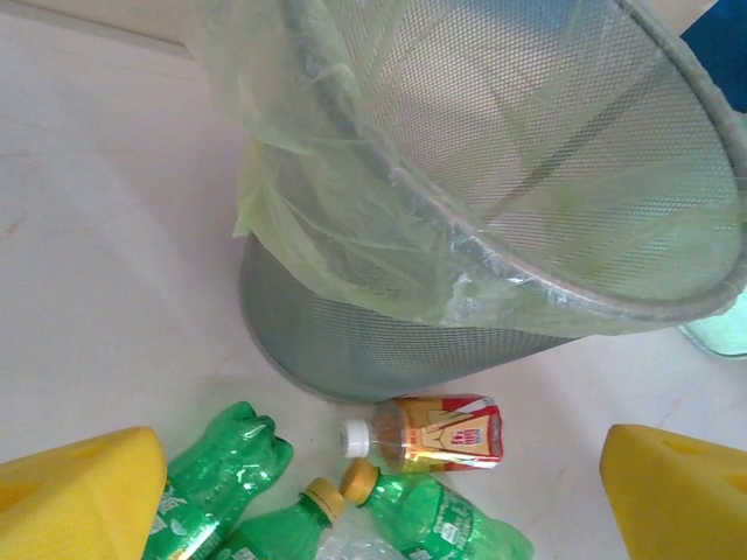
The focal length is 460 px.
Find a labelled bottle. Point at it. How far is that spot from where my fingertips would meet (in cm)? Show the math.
Where the fingertips would meet: pixel (381, 450), depth: about 9.4 cm
Labelled bottle: pixel (418, 434), depth: about 34.7 cm
Ahead = object depth - fingertip depth = 34.7 - 9.4 = 25.3 cm
Right of the fingertips: about 3.2 cm
Down from the fingertips: about 8.3 cm
Straight-line distance = sqrt(ahead^2 + right^2 + down^2) = sqrt(25.3^2 + 3.2^2 + 8.3^2) = 26.8 cm
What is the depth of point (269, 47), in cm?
15.3
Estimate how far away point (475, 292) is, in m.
0.152
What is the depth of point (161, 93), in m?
0.458
